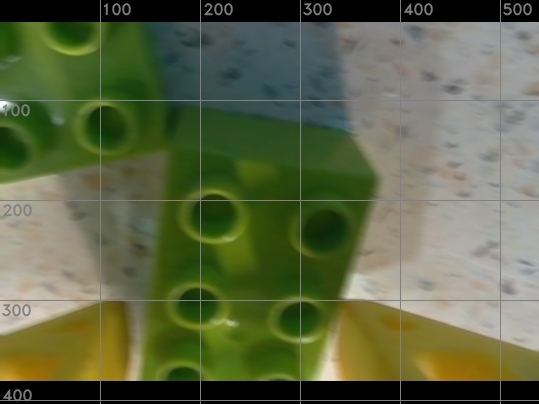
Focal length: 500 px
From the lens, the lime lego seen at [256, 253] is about 3.0 inches away.
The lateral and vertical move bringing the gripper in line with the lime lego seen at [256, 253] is 0.1 inches to the right and 0.9 inches up.
